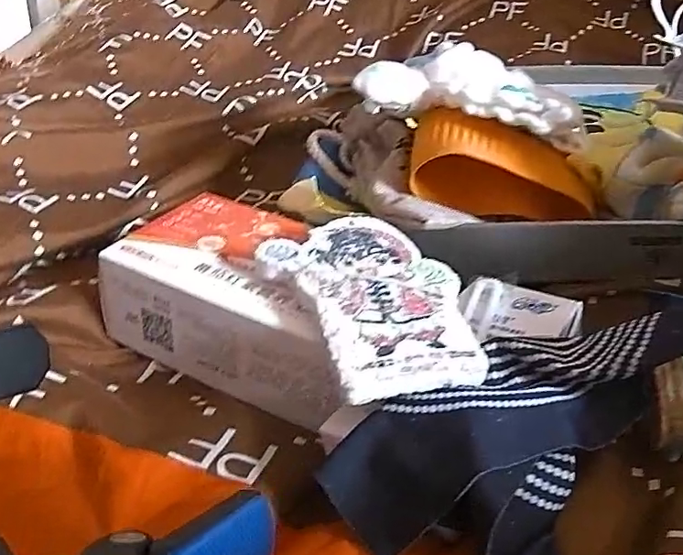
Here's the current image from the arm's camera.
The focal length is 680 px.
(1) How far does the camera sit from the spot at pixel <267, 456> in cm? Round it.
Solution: 24
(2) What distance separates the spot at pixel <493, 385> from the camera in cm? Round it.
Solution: 23
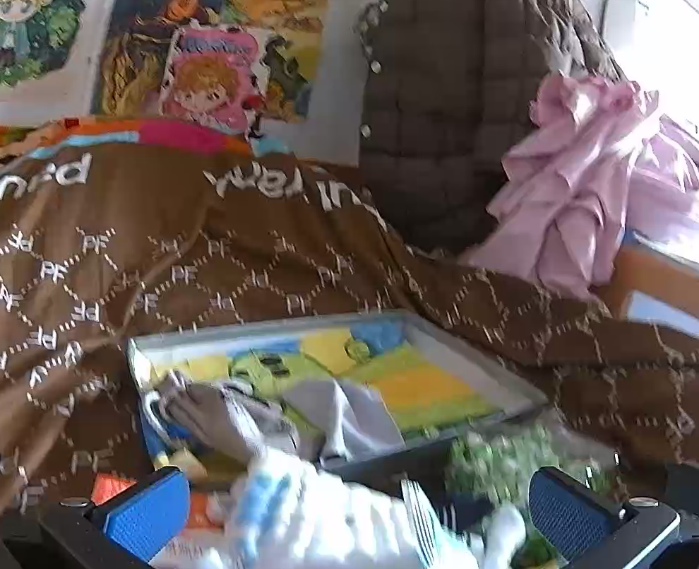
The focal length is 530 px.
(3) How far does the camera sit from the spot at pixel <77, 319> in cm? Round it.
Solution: 54
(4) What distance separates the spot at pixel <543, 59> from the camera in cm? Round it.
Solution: 84
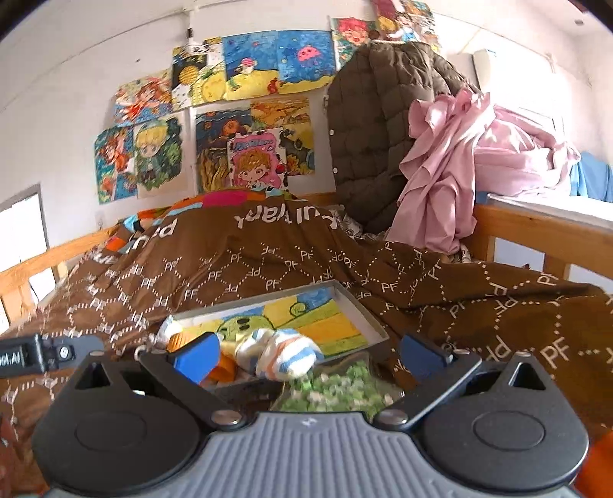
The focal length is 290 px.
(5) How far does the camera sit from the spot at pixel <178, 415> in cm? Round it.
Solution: 5
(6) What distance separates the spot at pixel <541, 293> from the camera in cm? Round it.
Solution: 25
